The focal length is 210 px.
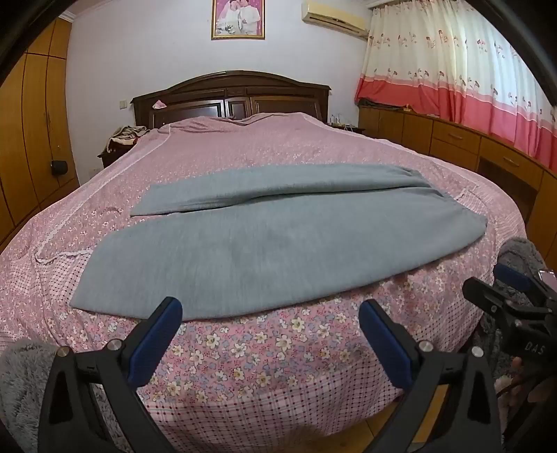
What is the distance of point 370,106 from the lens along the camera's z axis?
2.126 metres

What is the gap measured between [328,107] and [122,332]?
292.2 centimetres

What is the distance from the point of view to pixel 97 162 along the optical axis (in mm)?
1916

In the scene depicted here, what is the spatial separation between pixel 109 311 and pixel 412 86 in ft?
9.472

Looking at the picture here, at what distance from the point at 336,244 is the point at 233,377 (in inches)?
8.07

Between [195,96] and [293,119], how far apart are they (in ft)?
3.757

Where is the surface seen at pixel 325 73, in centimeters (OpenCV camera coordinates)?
(71.7, -208.5, 205.5)

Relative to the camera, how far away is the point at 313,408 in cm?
12.8

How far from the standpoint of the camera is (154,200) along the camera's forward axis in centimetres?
45.7

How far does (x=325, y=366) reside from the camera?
159mm

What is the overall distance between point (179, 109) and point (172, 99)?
158mm

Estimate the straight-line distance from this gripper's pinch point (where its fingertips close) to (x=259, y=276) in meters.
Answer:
0.107

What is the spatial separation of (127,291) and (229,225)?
0.179 meters

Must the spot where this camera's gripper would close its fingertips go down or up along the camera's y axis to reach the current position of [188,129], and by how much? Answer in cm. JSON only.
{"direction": "up", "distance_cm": 98.7}

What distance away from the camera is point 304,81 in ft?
6.801

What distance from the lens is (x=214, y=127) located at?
165.2cm

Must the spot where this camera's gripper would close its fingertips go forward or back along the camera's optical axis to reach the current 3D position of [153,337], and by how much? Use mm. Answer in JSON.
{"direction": "back", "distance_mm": 49}

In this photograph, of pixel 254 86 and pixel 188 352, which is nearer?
pixel 188 352

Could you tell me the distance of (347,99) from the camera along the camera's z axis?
2.279 m

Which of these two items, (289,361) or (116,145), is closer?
(289,361)

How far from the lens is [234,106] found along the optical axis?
2.055 metres

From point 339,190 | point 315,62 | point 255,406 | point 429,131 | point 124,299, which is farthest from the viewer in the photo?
point 315,62

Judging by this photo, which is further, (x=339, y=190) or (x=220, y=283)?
(x=339, y=190)

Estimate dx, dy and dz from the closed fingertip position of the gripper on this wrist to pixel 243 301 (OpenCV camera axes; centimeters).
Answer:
(-2.6, 3.1, 8.2)

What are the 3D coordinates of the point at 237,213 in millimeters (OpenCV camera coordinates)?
(-53, -40, 355)

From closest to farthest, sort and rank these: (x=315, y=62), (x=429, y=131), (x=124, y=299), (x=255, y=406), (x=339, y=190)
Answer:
1. (x=255, y=406)
2. (x=124, y=299)
3. (x=339, y=190)
4. (x=429, y=131)
5. (x=315, y=62)

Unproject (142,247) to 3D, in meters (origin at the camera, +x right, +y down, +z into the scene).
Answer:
(-0.196, 0.016, 0.290)
